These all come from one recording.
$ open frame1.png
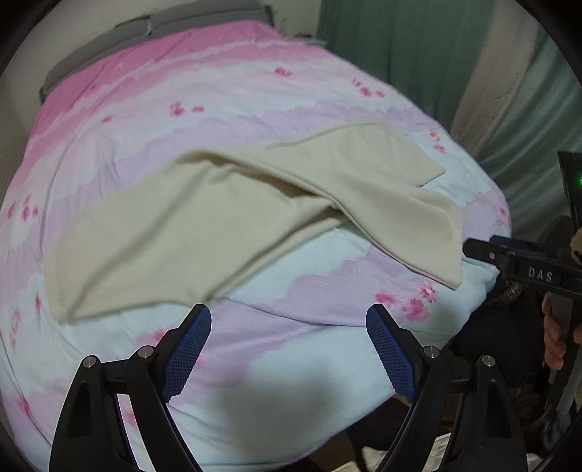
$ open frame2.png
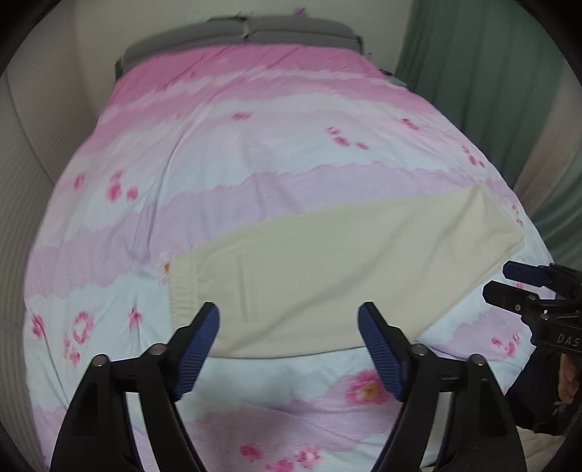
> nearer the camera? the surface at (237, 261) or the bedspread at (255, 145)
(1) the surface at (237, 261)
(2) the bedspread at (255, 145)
1
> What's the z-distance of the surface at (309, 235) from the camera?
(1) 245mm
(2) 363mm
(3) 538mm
2
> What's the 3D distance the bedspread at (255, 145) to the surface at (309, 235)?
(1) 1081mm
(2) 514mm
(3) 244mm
3
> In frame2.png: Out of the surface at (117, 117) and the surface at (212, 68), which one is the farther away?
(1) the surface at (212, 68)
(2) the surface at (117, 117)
1
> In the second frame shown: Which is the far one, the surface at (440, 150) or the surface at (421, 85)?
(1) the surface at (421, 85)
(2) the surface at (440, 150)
1
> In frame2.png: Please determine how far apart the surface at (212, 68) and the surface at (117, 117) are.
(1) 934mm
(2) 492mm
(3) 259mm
2
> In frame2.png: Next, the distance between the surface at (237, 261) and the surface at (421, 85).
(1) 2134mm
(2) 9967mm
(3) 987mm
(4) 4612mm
1
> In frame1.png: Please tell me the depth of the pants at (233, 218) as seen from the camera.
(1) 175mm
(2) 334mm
2
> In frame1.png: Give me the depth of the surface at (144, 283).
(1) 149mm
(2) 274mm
2
